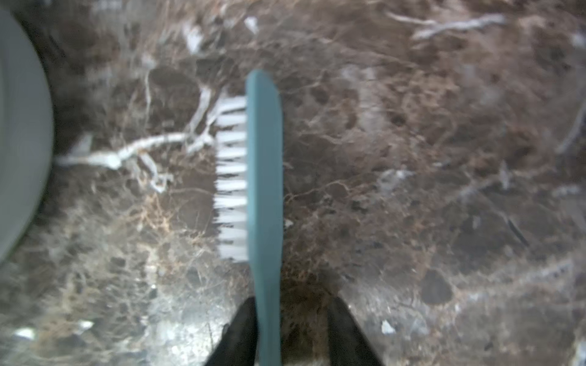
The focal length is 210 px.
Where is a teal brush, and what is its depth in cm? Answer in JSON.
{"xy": [251, 211], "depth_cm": 8.6}
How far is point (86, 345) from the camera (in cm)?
10.0
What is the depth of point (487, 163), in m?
0.105
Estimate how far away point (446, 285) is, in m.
0.102
